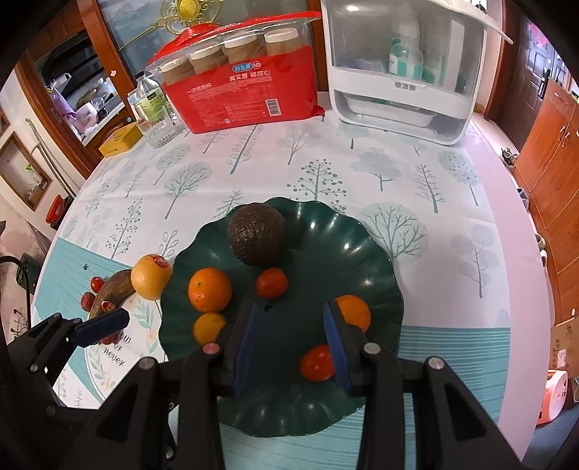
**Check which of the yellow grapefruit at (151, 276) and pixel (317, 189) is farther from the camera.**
Pixel (317, 189)

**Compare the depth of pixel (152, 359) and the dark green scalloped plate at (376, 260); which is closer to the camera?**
Pixel (152, 359)

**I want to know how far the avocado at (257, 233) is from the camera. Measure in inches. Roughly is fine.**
8 in

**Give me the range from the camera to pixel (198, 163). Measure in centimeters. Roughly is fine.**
36 cm

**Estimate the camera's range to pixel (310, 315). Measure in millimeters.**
200 mm

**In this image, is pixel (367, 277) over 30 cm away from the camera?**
No

